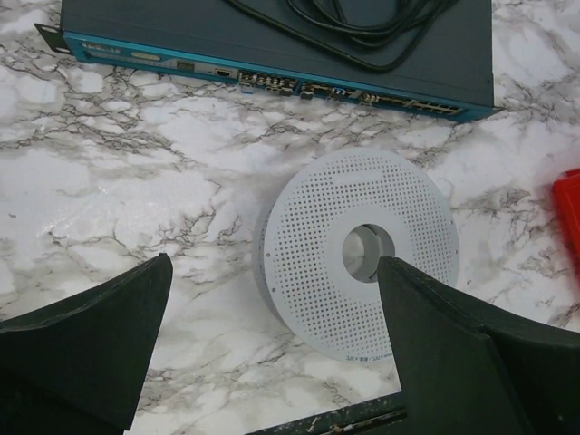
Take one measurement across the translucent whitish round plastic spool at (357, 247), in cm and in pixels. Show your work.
True size ~ 19.6 cm
Edge pixels: (287, 325), (424, 174)
Size in the image = sqrt((424 - 287)**2 + (325 - 174)**2) = 204 px
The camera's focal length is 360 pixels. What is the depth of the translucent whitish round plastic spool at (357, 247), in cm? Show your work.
Depth = focal length * true size / size in the image = 360 * 19.6 / 204 = 34.6 cm
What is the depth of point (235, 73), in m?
0.346
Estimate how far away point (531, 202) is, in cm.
47.1
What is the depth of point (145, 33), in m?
0.309
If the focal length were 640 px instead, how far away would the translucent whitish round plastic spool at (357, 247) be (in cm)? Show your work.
Depth = focal length * true size / size in the image = 640 * 19.6 / 204 = 61.5 cm
